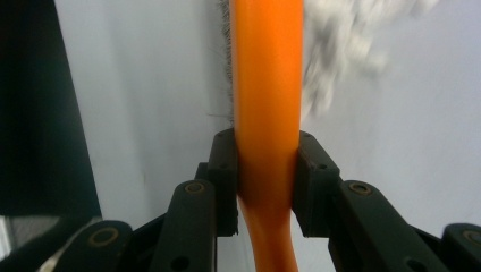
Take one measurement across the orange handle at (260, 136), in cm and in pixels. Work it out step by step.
Actual span: about 2.2 cm
Edges: (236, 136), (298, 136)
Apparent span = 298 - 236 = 62 px
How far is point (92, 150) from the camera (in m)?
0.19
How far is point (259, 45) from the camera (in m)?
0.08
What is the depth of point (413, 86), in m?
0.17
